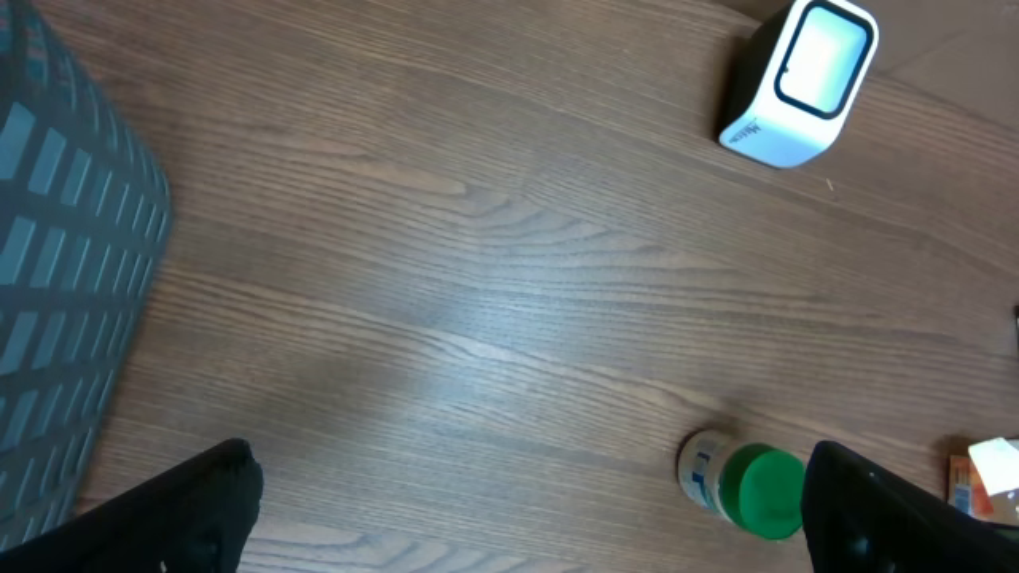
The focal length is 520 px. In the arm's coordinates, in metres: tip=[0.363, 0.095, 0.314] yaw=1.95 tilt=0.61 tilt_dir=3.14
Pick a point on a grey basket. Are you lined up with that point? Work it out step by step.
Grey basket: pixel (86, 217)
Where the gripper would land, going straight down: (405, 371)
Gap right in the picture ~ -0.156 m
Gap up in the picture ~ 0.079 m
Picture right, in the arm's axes = (cos(yaw), sin(yaw)) = (cos(1.95), sin(1.95)) = (-0.370, 0.929)
Picture up, in the arm's axes = (-sin(yaw), cos(yaw)) = (-0.929, -0.370)
Move = gap right * picture right + gap up * picture up = -0.156 * (-0.370, 0.929) + 0.079 * (-0.929, -0.370) = (-0.016, -0.174) m
Target = tip + move = (0.363, 0.095) + (-0.016, -0.174) = (0.347, -0.079) m
Distance to move = sqrt((-0.016)**2 + (-0.174)**2) = 0.175 m
Lined up (within 0.02 m)? 0.175 >= 0.02, so no
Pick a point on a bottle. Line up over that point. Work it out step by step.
Bottle: pixel (741, 476)
Where the gripper would land, going straight down: (405, 371)
Gap right in the picture ~ 0.235 m
Gap up in the picture ~ -0.072 m
Picture right, in the arm's axes = (cos(yaw), sin(yaw)) = (cos(1.95), sin(1.95)) = (-0.370, 0.929)
Picture up, in the arm's axes = (-sin(yaw), cos(yaw)) = (-0.929, -0.370)
Move = gap right * picture right + gap up * picture up = 0.235 * (-0.370, 0.929) + (-0.072) * (-0.929, -0.370) = (-0.020, 0.245) m
Target = tip + move = (0.363, 0.095) + (-0.020, 0.245) = (0.343, 0.340) m
Distance to move = sqrt((-0.020)**2 + 0.245**2) = 0.246 m
Already lined up (within 0.02 m)? 0.246 >= 0.02, so no
